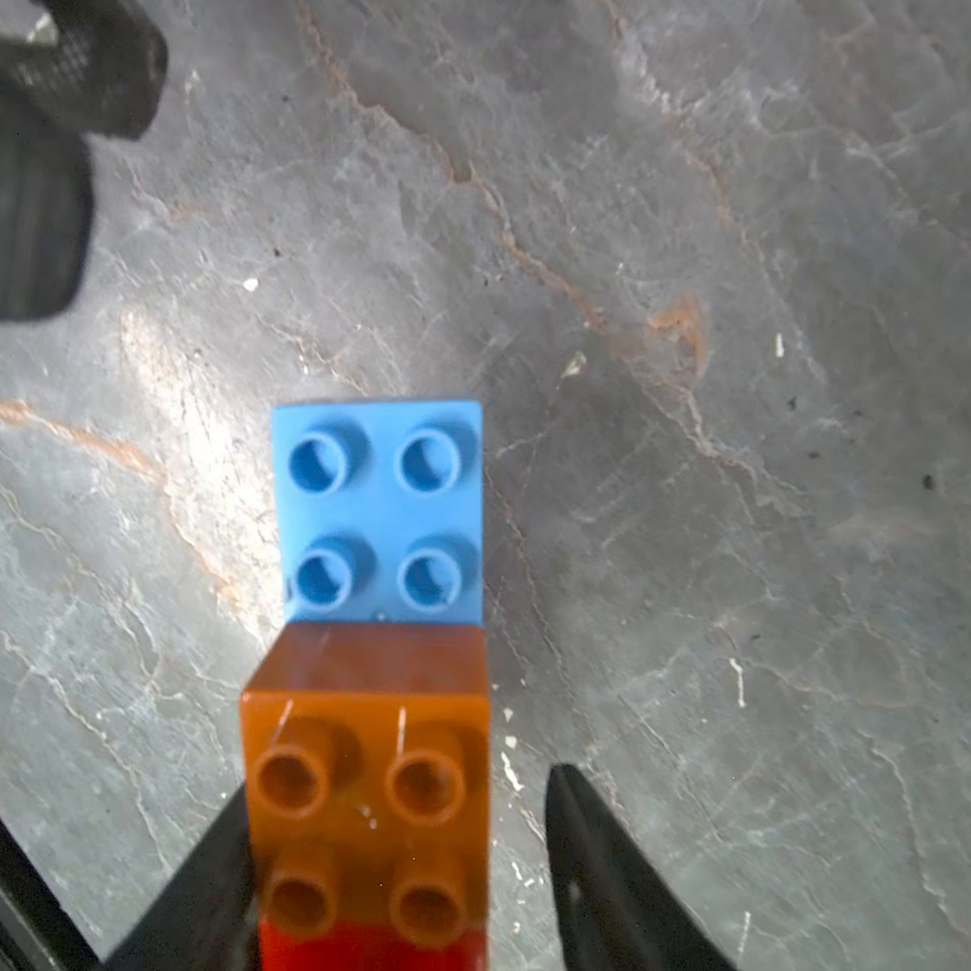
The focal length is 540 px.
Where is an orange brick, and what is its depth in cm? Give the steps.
Pixel: (365, 755)
Edges: (246, 784), (488, 787)
Size in the image = sqrt((488 - 246)^2 + (787 - 784)^2) = 242 px
True size: about 3.0 cm
Depth = focal length * true size / size in the image = 540 * 3.0 / 242 = 6.7 cm
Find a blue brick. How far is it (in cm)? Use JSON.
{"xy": [377, 513], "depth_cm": 8.2}
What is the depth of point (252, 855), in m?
0.074
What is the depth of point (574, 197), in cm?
14.1
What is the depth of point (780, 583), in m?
0.156
